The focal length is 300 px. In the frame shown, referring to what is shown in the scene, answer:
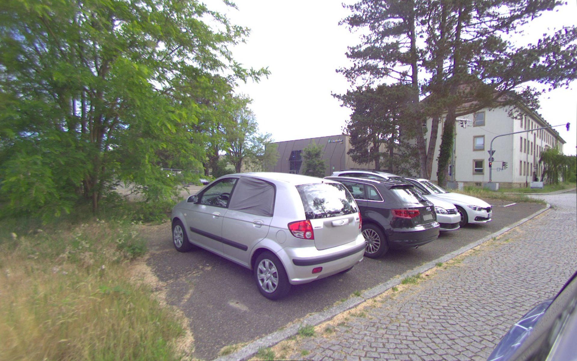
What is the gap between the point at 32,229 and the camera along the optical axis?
5722mm

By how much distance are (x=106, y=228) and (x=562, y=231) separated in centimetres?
1180

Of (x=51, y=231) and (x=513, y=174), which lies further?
(x=513, y=174)

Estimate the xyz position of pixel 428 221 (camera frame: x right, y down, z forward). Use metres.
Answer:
(2.74, 0.81, 5.67)

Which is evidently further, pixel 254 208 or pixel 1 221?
pixel 1 221

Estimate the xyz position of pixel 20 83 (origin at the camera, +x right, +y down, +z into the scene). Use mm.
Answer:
(-4960, -1689, 5610)

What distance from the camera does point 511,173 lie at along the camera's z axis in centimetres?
4158

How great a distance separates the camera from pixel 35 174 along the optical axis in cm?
468

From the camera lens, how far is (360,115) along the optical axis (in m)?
22.4

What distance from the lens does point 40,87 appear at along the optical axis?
21.1ft

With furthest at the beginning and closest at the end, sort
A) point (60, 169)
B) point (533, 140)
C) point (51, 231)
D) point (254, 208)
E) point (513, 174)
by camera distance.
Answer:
point (533, 140) > point (513, 174) > point (51, 231) > point (60, 169) > point (254, 208)

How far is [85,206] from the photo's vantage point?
7.74 metres

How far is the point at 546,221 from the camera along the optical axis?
1085cm

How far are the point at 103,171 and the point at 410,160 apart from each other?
44.6m

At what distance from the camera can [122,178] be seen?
5643mm

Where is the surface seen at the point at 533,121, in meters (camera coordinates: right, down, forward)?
(41.06, -8.91, 49.28)

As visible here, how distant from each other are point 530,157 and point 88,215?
59888 millimetres

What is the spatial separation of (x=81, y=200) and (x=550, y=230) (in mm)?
14010

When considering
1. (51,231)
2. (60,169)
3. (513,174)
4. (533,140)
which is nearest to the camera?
(60,169)

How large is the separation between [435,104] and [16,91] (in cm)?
1897

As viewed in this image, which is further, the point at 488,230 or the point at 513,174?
the point at 513,174

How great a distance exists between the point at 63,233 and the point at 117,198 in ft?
8.91

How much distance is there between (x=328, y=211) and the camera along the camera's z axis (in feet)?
13.8
